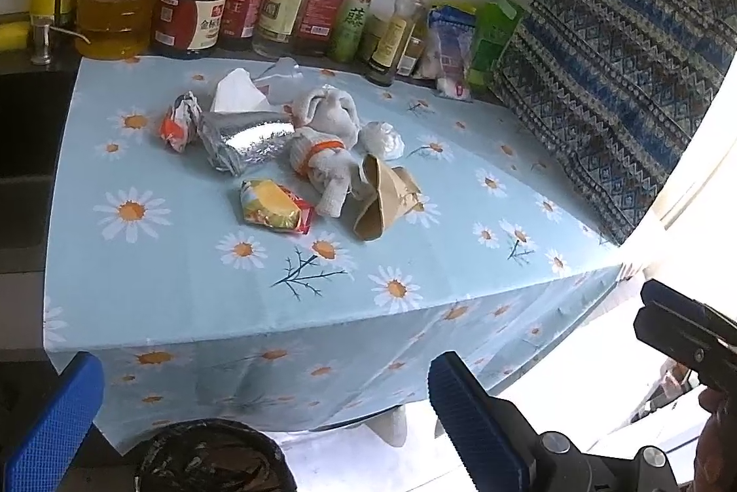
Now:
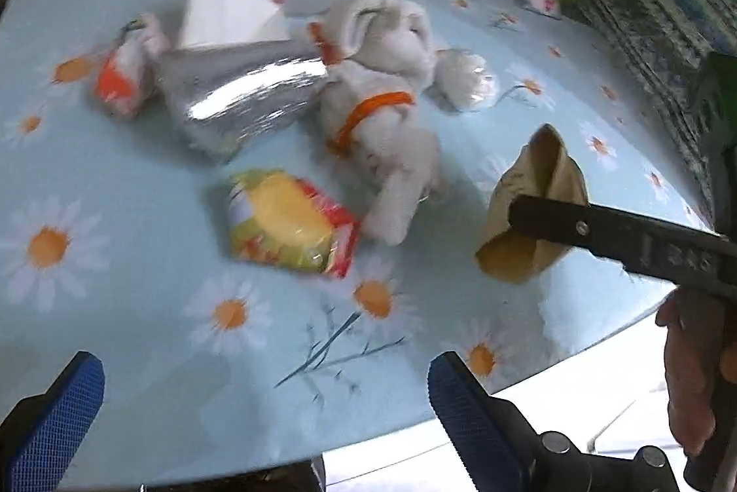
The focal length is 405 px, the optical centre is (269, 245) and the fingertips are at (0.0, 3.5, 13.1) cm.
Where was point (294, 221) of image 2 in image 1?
[279, 203]
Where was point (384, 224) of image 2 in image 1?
[328, 204]
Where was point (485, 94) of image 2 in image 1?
[393, 146]
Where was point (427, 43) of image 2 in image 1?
[353, 116]
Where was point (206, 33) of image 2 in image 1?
[227, 106]
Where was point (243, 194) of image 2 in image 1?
[250, 188]
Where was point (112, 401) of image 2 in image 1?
[174, 293]
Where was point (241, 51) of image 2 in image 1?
[249, 115]
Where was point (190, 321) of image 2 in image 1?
[221, 252]
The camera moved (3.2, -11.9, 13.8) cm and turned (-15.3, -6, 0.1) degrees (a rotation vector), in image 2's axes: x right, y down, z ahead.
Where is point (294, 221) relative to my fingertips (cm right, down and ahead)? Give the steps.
In image 1: (279, 203)
Lens distortion: small
Without the rotation = (279, 203) rotated by (15.3, 6, -0.1) degrees = (324, 87)
Shift in y = 87 - 221 = -134 px
Pixels from centre = 87 - 245 = -158 px
Depth = (focal length * move down - pixels from centre * move ahead) / shift = (405 * (-11.9) - (-158) * 13.8) / (-134) = (-4819.5 - (-2180.4)) / (-134) = -2639.1 / (-134) = 19.7 cm
Right of the camera = (x - centre x) * depth / focal length = (294 - 269) * 19.7 / 405 = 1.2 cm
Down from the camera = (y - centre y) * depth / focal length = (221 - 245) * 19.7 / 405 = -1.2 cm
Offset = (right, down, depth) - fingertips = (1.2, -1.2, 19.7) - (0.0, 3.5, 13.1) = (1.2, -4.7, 6.6) cm
Between the fingers? no
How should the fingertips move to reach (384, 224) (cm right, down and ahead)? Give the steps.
In image 1: (328, 204)
Lens distortion: small
Without the rotation = (328, 204) rotated by (15.3, 6, -0.1) degrees = (378, 86)
Shift in y = 86 - 224 = -138 px
Pixels from centre = 86 - 245 = -159 px
Depth = (focal length * move down - pixels from centre * move ahead) / shift = (405 * (-11.9) - (-159) * 13.8) / (-138) = (-4819.5 - (-2194.2)) / (-138) = -2625.3 / (-138) = 19.0 cm
Right of the camera ~ 5.6 cm
Down from the camera ~ -1.0 cm
Offset = (right, down, depth) - fingertips = (5.6, -1.0, 19.0) - (0.0, 3.5, 13.1) = (5.6, -4.5, 5.9) cm
Between the fingers? no
